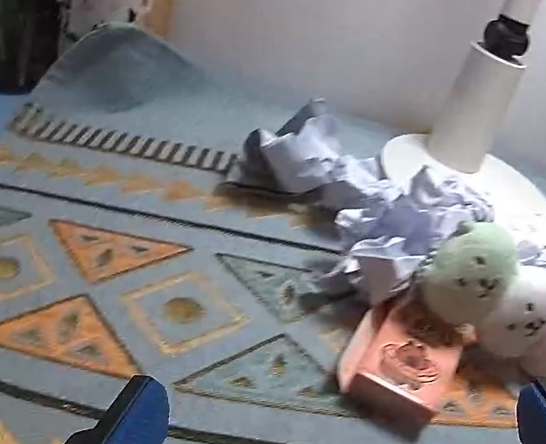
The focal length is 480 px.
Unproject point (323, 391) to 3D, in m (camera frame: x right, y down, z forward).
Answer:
(0.022, 0.077, 0.207)

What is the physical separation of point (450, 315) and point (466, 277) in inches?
0.89

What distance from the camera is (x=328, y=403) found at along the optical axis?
202 millimetres

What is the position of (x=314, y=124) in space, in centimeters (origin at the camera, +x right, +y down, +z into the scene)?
(2.5, -6.1, 29.3)

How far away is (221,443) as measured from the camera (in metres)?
0.178

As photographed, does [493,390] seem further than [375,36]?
No

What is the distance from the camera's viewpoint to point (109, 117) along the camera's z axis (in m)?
0.361

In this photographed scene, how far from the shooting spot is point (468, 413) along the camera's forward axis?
207 millimetres

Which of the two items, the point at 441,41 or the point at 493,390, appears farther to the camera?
the point at 441,41

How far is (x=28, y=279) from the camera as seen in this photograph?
0.224 metres

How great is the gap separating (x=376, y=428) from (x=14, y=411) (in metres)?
0.157

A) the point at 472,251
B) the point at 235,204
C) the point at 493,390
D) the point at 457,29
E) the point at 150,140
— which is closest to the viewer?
the point at 472,251

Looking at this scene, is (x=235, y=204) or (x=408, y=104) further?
(x=408, y=104)

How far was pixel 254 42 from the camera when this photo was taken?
1.332 feet

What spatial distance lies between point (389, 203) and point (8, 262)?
20.4 cm

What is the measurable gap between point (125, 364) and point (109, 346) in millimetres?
13

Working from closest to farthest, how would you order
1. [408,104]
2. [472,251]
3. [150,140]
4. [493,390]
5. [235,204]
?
[472,251], [493,390], [235,204], [150,140], [408,104]

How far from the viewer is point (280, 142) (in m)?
0.278

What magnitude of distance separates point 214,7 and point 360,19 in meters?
0.127

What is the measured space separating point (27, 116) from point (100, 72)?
0.212 ft

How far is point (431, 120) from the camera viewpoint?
432 millimetres

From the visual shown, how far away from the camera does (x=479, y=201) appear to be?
0.268 metres

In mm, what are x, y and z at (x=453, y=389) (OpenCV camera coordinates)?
(89, 84, 219)
